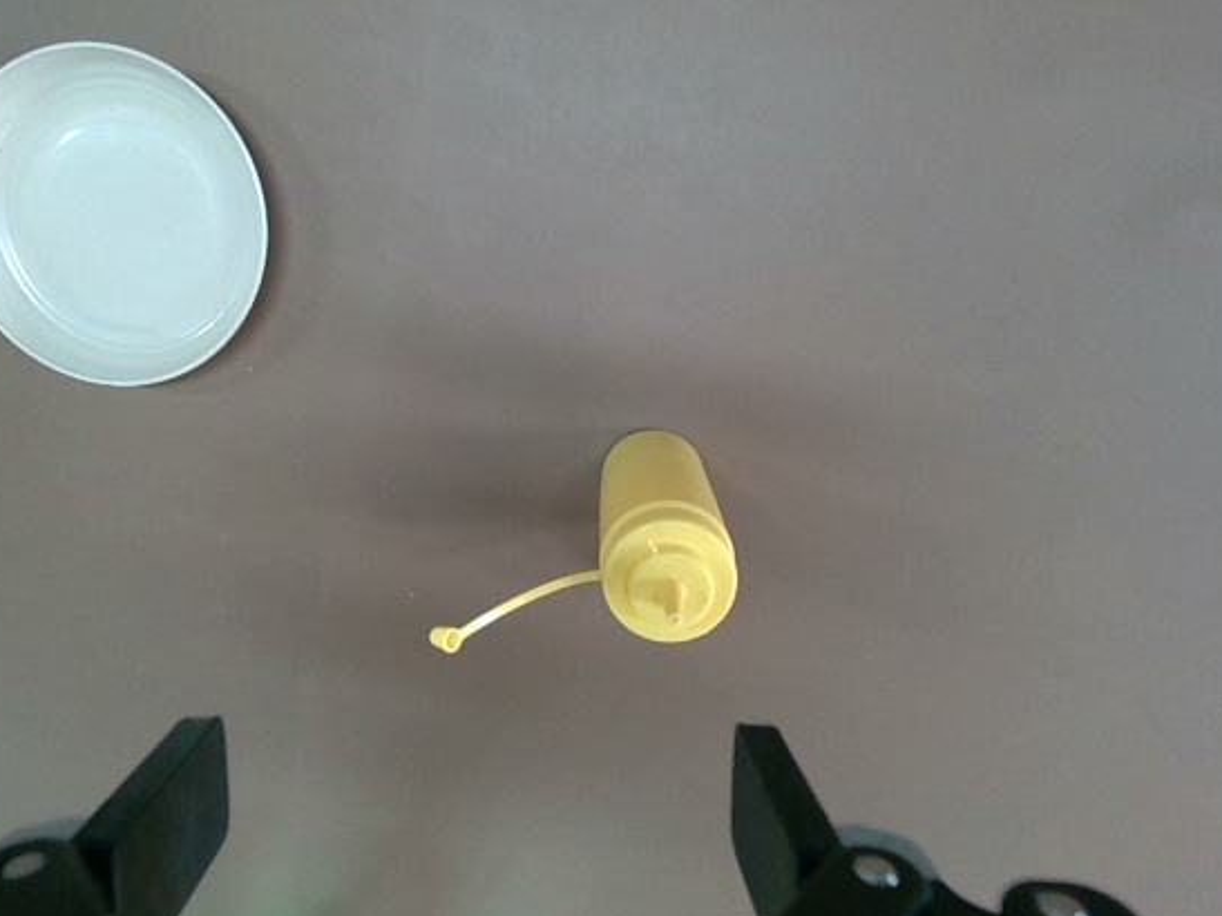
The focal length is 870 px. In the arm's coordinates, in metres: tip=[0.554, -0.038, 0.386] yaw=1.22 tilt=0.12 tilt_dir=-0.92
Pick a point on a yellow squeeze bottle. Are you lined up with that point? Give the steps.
Yellow squeeze bottle: at (664, 570)
Going straight down, the gripper lands at: (561, 390)
Gap right in the picture ≈ 0.052 m
Gap up in the picture ≈ -0.051 m
Picture right, in the arm's axes = (cos(yaw), sin(yaw)) = (cos(1.22), sin(1.22)) = (0.344, 0.939)
Picture up, in the arm's axes = (-sin(yaw), cos(yaw)) = (-0.939, 0.344)
Move = gap right * picture right + gap up * picture up = 0.052 * (0.344, 0.939) + (-0.051) * (-0.939, 0.344) = (0.066, 0.031) m
New position = tip + move = (0.554, -0.038) + (0.066, 0.031) = (0.620, -0.007) m
Length of the move = sqrt(0.066^2 + 0.031^2) = 0.073 m
Lined up (within 0.02 m)? 0.073 >= 0.02, so no
